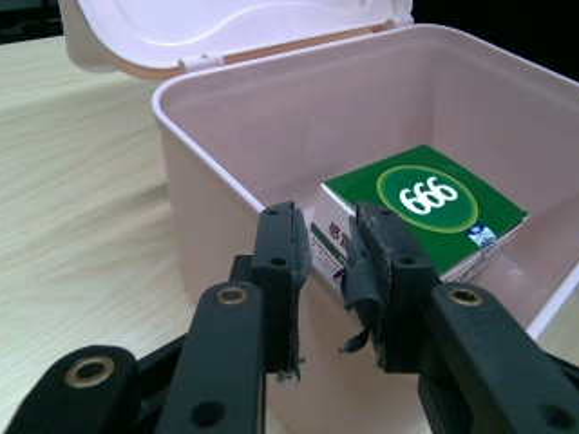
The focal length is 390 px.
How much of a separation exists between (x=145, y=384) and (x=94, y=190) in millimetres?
261

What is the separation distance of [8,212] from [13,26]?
1.921 m

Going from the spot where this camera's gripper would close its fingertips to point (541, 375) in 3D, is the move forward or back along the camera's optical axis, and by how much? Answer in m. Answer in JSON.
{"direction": "back", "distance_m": 0.059}

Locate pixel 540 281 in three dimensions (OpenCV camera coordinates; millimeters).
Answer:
(170, 44, 262)

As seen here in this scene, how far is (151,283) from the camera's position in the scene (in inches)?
9.50

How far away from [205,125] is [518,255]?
9.04 inches

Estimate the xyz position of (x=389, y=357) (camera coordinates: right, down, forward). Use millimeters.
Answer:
(20, 28, 78)

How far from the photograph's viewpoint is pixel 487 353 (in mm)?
56

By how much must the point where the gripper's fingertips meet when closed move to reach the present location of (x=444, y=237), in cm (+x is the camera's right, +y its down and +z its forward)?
(6.1, 0.8, 7.1)

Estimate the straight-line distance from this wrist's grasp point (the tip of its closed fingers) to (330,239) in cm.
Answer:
10.3

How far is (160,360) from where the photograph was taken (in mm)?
67

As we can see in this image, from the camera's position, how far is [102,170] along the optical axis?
0.307 metres

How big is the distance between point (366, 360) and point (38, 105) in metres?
0.389

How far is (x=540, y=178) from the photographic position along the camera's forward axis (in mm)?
250

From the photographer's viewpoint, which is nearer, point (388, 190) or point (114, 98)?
point (388, 190)

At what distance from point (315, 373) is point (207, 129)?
0.122 metres

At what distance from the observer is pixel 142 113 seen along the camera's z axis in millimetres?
372

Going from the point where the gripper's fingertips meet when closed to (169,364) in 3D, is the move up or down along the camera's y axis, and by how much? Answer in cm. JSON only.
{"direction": "down", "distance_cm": 2.4}

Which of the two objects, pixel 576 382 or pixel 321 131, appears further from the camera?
pixel 321 131

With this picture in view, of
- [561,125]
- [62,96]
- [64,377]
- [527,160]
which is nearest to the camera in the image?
[64,377]

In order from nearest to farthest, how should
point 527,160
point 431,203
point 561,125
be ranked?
point 431,203 → point 561,125 → point 527,160

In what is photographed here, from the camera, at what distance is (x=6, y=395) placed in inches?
7.39

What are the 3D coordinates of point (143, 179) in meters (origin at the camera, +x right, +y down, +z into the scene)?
(-0.113, -0.029, 0.306)

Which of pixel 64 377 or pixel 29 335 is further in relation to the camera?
pixel 29 335

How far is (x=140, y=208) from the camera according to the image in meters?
0.284

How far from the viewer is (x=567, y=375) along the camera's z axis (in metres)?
0.064

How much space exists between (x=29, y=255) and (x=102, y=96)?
0.201 metres
